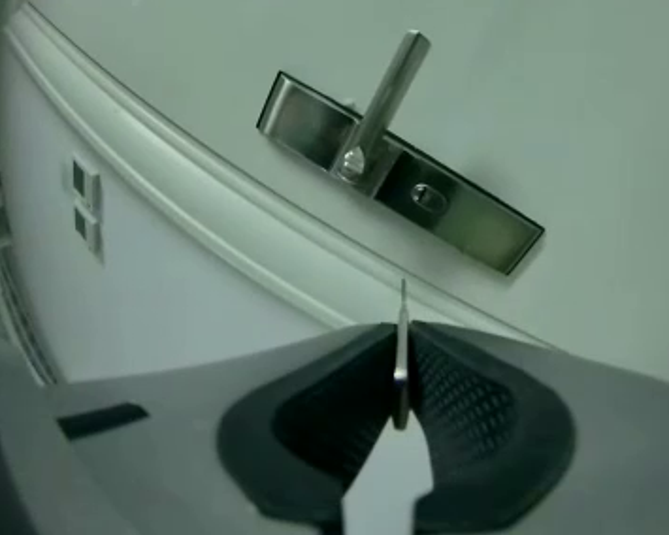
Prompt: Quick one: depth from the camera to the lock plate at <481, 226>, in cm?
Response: About 26.4 centimetres.

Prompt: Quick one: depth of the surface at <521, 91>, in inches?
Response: About 7.4 inches.

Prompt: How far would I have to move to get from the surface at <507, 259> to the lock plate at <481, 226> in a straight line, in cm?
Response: About 5.2 centimetres.

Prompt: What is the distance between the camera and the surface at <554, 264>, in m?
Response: About 0.266 metres.

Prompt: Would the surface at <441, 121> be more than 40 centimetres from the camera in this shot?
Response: No.

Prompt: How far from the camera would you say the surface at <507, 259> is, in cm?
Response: About 27.6 centimetres.

